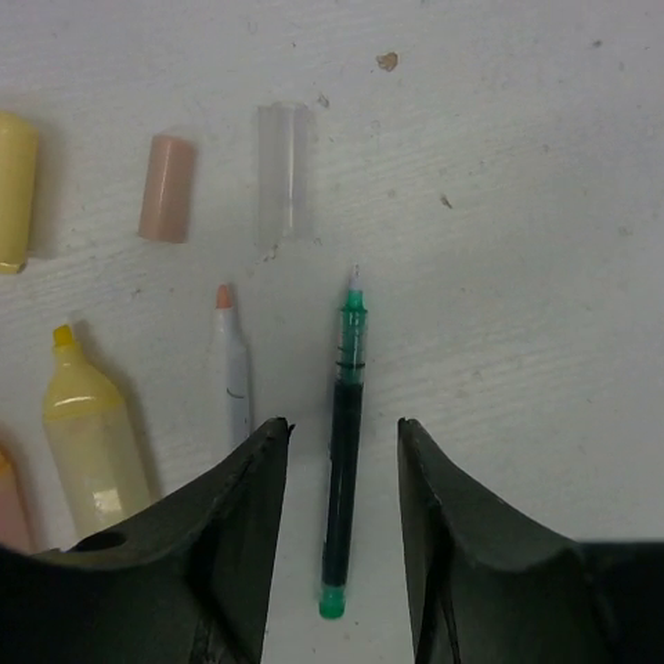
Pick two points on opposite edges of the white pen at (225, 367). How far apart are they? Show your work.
True size ~ 1.3 cm
Edge pixels: (209, 368), (249, 366)
Size in the image = sqrt((249 - 209)**2 + (368 - 366)**2) = 40 px
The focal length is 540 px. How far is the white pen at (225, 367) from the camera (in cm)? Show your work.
Distance from the camera = focal length * true size / size in the image = 540 * 1.3 / 40 = 17.6 cm
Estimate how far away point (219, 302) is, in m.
0.167
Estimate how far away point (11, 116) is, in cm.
14.2
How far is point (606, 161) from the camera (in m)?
0.184
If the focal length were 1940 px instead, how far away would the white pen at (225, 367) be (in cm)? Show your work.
Distance from the camera = focal length * true size / size in the image = 1940 * 1.3 / 40 = 63.0 cm
